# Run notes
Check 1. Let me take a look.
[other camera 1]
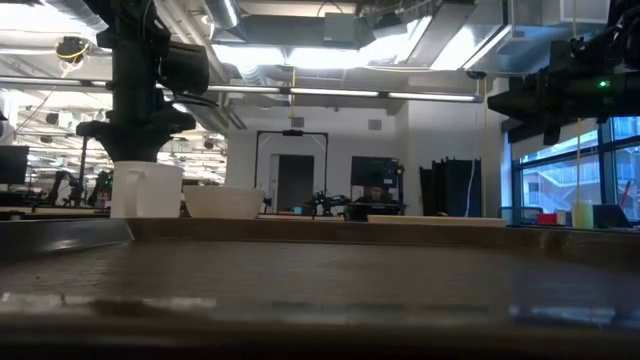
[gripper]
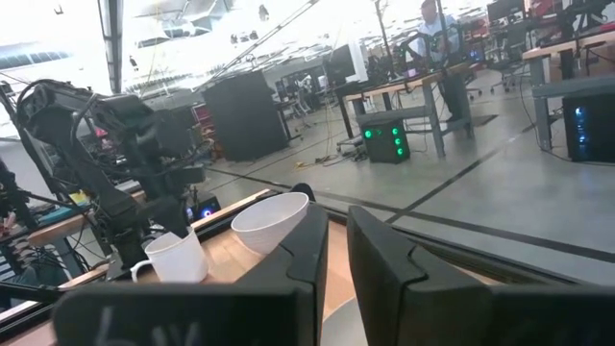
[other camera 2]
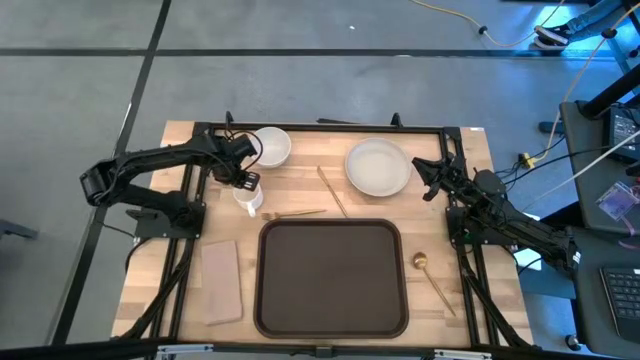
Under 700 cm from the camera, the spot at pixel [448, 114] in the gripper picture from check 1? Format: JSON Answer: {"estimate": true}
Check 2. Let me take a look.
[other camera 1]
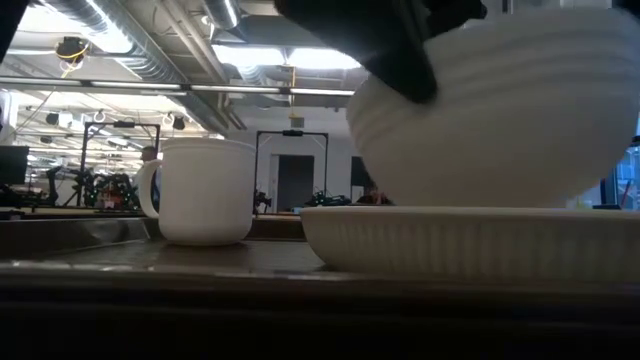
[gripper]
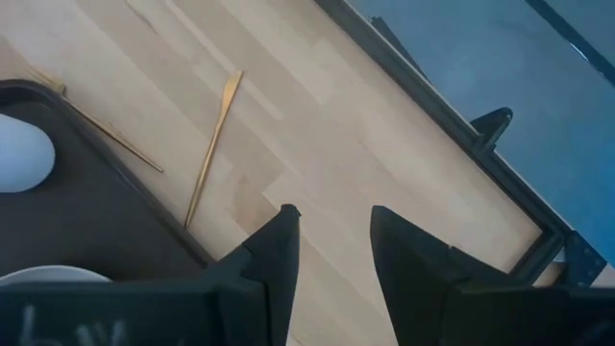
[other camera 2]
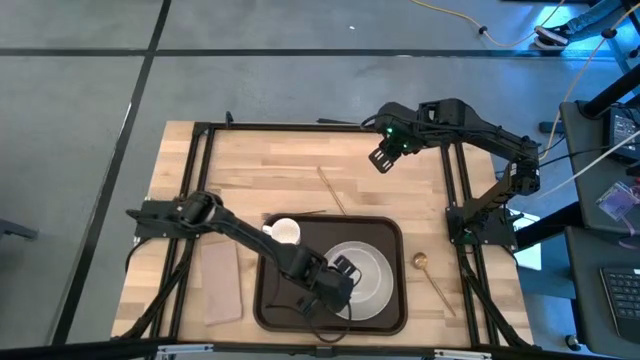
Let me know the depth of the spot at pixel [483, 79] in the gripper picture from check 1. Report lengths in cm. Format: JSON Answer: {"estimate_cm": 414}
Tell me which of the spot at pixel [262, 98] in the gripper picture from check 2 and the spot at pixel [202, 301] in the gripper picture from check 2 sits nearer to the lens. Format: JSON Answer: {"estimate": "spot at pixel [202, 301] in the gripper picture from check 2"}
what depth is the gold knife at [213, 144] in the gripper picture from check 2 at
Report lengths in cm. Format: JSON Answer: {"estimate_cm": 40}
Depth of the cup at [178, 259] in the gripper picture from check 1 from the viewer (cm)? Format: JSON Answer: {"estimate_cm": 53}
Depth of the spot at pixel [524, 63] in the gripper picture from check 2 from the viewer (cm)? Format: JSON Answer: {"estimate_cm": 140}
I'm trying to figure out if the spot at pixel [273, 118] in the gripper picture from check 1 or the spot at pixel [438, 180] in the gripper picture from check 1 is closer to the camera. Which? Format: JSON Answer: {"estimate": "spot at pixel [438, 180] in the gripper picture from check 1"}
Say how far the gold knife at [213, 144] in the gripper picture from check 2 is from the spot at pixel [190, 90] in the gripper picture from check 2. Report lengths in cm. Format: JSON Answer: {"estimate_cm": 8}
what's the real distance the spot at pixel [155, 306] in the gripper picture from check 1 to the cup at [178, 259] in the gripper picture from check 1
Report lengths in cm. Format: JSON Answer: {"estimate_cm": 55}
